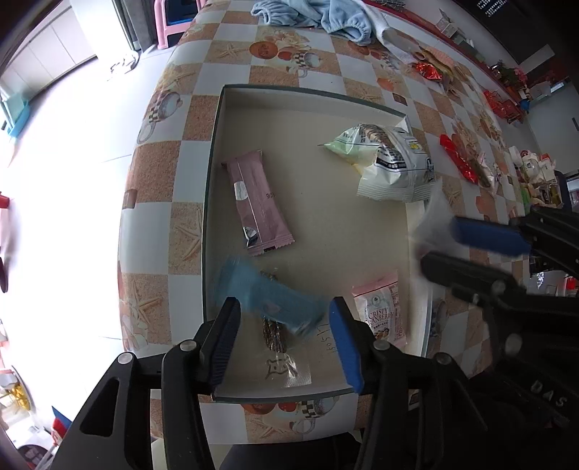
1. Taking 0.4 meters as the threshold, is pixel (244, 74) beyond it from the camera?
no
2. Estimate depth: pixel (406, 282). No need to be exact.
0.21 meters
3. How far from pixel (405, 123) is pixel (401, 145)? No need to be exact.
0.08 meters
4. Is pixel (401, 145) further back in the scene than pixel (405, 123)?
no
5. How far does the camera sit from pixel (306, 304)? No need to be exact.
0.18 meters
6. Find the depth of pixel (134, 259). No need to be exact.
0.17 meters
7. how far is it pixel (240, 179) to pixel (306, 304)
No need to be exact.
0.12 meters
